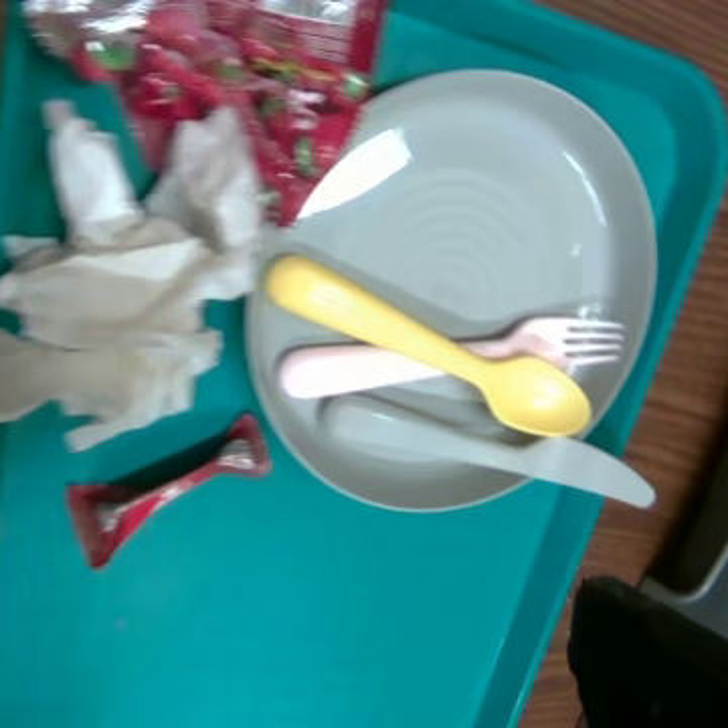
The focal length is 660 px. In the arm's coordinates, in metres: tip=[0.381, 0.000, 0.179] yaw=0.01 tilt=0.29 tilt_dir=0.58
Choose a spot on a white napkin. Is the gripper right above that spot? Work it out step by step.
White napkin: at (106, 292)
Going straight down, the gripper lands at: (174, 352)
Error right in the image ~ -0.021 m
Error up in the image ~ 0.020 m
Image right, in the arm's axes = (cos(yaw), sin(yaw)) = (cos(0.01), sin(0.01)) = (1.000, 0.010)
Image up, in the arm's axes = (-sin(yaw), cos(yaw)) = (-0.010, 1.000)
Move = error right * image right + error up * image up = -0.021 * (1.000, 0.010) + 0.020 * (-0.010, 1.000) = (-0.021, 0.020) m
New position = tip + move = (0.381, 0.000) + (-0.021, 0.020) = (0.360, 0.020) m
Distance to move = sqrt((-0.021)**2 + 0.020**2) = 0.029 m
Lined up (within 0.02 m)? 0.029 >= 0.02, so no
